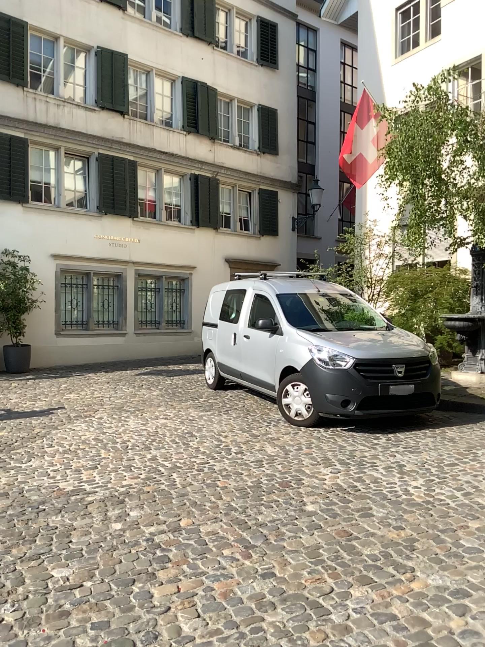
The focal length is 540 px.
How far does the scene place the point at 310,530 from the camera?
323 centimetres

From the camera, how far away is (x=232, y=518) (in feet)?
11.3

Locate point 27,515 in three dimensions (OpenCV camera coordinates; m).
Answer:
(-1.43, 1.29, 3.57)

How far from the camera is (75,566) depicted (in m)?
2.90

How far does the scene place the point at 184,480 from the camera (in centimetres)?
418

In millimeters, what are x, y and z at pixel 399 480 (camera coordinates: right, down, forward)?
(1170, 1192, 4039)

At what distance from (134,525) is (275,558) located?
0.99 m

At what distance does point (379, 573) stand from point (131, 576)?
127cm

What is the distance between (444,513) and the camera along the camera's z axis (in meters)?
3.41

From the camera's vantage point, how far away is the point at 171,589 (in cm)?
265

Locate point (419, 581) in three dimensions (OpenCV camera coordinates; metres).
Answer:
(0.87, 1.28, 2.64)

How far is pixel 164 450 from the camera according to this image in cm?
498

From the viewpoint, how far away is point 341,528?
10.7 feet

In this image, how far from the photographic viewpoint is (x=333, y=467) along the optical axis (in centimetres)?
440
